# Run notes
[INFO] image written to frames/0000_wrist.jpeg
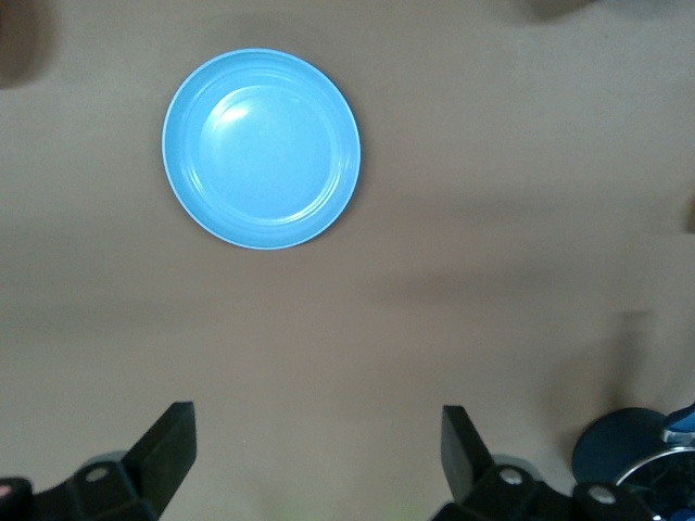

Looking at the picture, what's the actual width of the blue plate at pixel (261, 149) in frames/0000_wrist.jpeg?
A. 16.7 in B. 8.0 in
B

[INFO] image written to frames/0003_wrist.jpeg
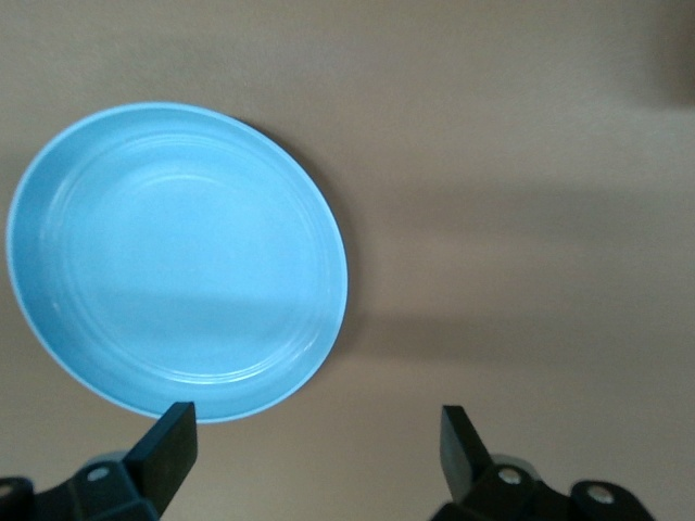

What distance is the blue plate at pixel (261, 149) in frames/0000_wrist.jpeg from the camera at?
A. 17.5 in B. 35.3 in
A

